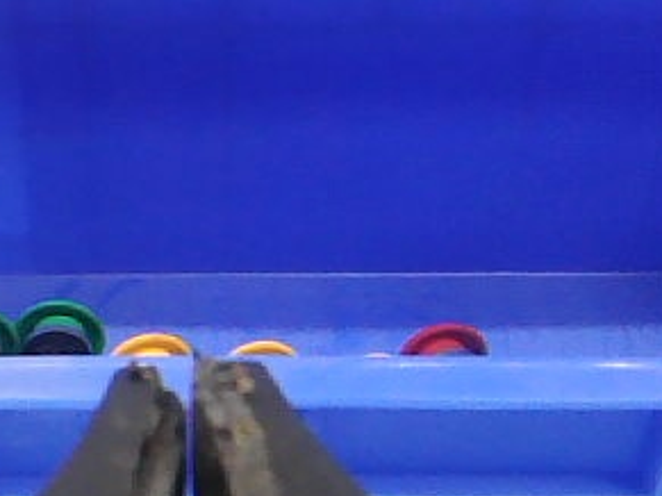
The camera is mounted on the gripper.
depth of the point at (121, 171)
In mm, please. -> 519 mm
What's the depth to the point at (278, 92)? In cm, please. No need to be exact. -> 51 cm
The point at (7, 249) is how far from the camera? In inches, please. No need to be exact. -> 21 in
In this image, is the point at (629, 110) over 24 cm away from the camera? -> yes
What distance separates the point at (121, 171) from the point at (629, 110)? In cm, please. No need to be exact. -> 24 cm
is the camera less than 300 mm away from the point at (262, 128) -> no
